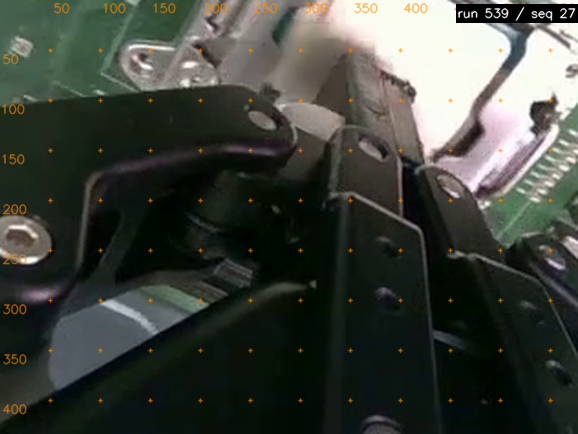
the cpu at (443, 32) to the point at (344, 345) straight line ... 95 millimeters.
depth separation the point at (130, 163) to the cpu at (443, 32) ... 60 millimeters.
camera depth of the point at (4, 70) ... 170 millimeters.
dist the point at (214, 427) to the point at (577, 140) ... 134 millimeters.
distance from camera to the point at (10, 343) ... 74 millimeters.
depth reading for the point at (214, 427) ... 71 millimeters.
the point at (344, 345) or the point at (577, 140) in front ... The point at (344, 345).
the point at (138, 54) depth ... 166 millimeters.
